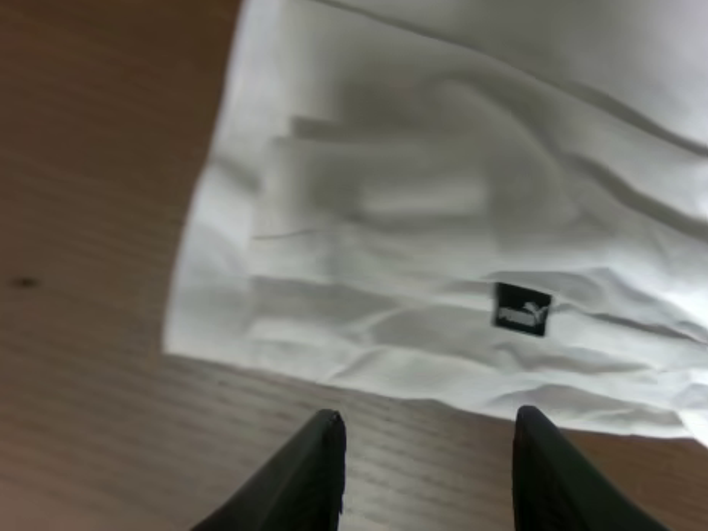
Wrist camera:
What's the depth of the small dark label in this frame?
=> 0.159 metres
Teleop check — nudging the hand 0.13 metres forward, would it still be short of the white cloth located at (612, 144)? (Y/N)
=> N
need to line the fingers up with the white cloth, which way, left or right?
=> Right
up or down in the cam view to aim at the white cloth
=> Up
By how much, and which way, is the small dark label off to the side of the gripper?
=> Right by 0.035 metres
